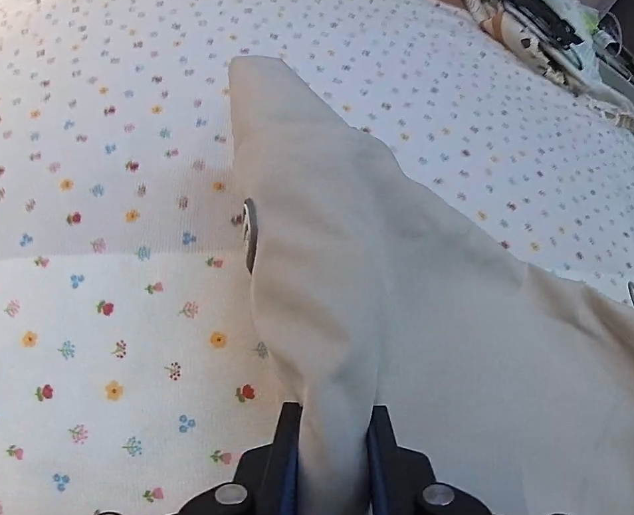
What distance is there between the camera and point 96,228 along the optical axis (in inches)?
6.65

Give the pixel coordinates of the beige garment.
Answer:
(438, 342)

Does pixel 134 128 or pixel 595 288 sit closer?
pixel 134 128

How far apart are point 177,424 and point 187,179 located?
0.12 meters

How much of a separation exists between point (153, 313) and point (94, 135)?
0.11 m

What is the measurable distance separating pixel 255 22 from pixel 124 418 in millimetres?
312

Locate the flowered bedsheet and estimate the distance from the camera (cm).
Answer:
(33, 261), 15.0 cm

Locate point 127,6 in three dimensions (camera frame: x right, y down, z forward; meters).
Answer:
(-0.164, -0.227, 0.283)

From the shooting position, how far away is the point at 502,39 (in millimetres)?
492

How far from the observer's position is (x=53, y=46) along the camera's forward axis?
0.772 feet

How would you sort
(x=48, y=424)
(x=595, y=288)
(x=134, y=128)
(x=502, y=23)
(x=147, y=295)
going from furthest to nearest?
(x=502, y=23)
(x=595, y=288)
(x=134, y=128)
(x=147, y=295)
(x=48, y=424)

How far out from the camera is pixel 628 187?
39.2 cm

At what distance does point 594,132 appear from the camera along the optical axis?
1.412 feet

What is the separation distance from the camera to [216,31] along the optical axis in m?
0.28

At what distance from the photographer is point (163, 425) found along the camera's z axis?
0.445 feet

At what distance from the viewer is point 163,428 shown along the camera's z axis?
0.442ft

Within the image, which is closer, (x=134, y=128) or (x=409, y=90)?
(x=134, y=128)

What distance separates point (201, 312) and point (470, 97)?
1.026ft

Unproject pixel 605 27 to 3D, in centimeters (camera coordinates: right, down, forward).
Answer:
(108.4, -95.0, 111.1)
